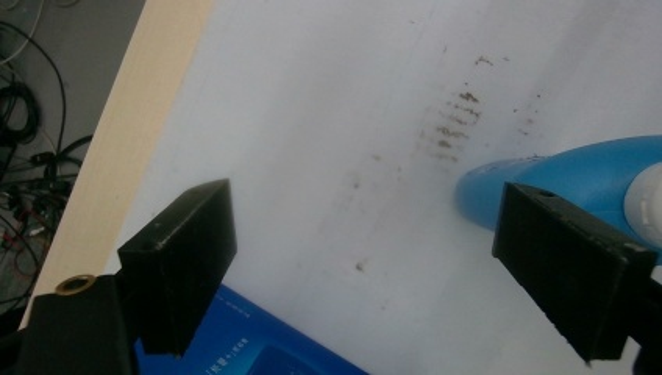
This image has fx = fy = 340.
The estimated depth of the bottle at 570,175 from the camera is 5.4 in.
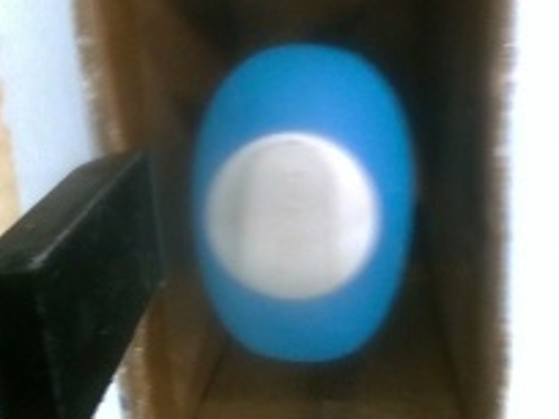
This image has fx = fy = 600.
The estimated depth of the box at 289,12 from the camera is 11.4 in.
